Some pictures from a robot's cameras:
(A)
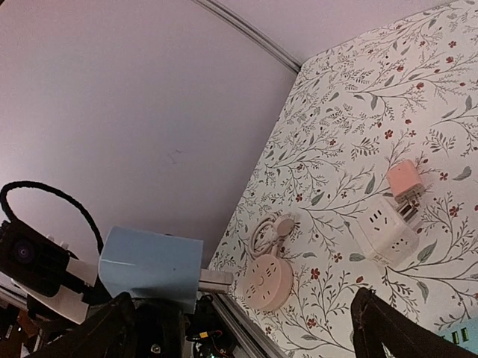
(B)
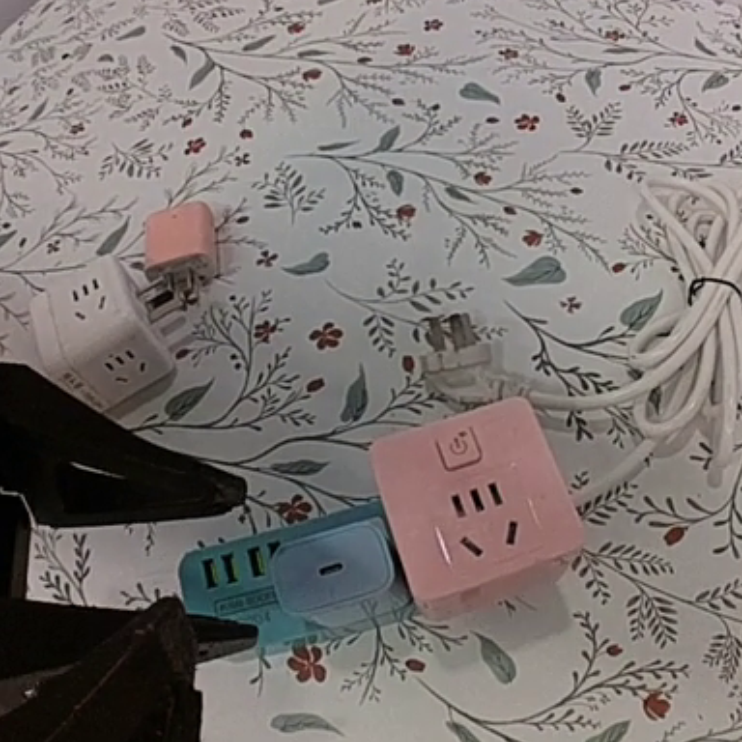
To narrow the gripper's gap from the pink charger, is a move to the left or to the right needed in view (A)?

right

